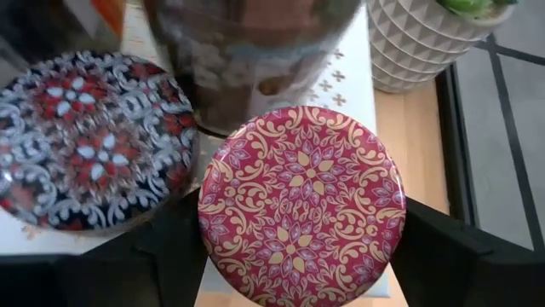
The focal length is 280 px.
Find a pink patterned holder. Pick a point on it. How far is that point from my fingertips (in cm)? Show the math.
Where the fingertips would meet: pixel (297, 200), depth ~ 10.9 cm
Pink patterned holder: pixel (301, 201), depth ~ 8.1 cm
Forward = object depth - fingertip depth = 8.1 - 10.9 = -2.8 cm
Right of the fingertips ~ -0.1 cm
Down from the fingertips ~ -0.4 cm
Total distance = sqrt(forward**2 + right**2 + down**2) = sqrt((-2.8)**2 + (-0.1)**2 + (-0.4)**2) = 2.8 cm
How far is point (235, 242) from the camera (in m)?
0.08
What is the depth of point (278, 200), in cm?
8.2
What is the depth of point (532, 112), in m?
1.73
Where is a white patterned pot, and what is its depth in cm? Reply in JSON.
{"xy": [421, 37], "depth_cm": 27.4}
